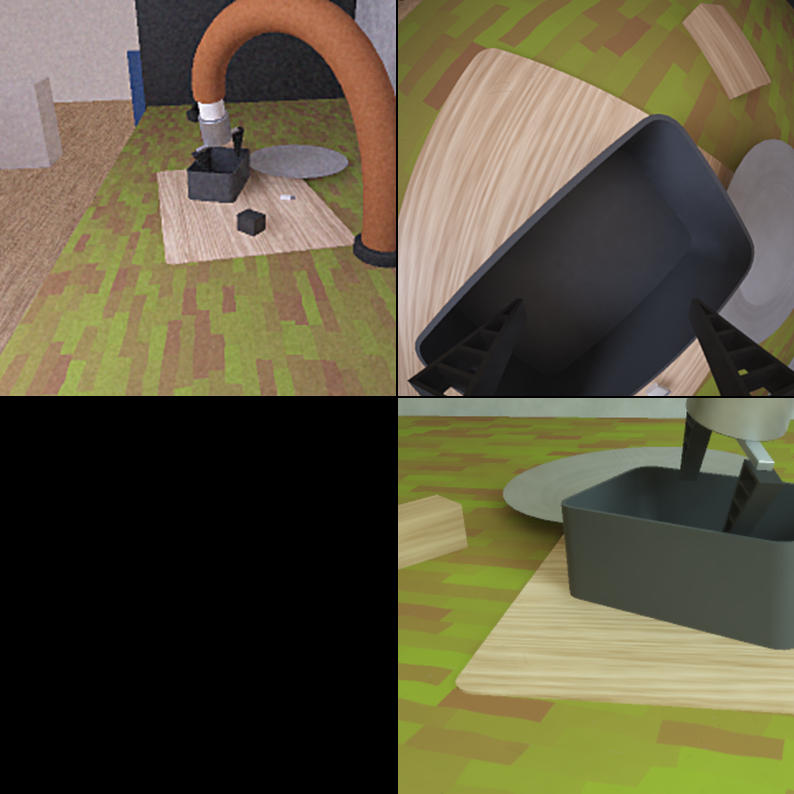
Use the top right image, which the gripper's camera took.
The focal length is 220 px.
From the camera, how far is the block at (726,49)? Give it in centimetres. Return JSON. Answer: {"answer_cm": 15.7}
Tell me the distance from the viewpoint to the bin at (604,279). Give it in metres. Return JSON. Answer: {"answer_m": 0.152}
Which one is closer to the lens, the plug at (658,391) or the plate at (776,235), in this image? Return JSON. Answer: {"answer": "plug"}
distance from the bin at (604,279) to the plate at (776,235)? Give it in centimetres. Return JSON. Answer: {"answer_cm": 21.4}
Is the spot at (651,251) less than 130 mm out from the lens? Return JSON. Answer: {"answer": false}
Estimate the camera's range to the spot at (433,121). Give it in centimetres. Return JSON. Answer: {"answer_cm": 12.9}
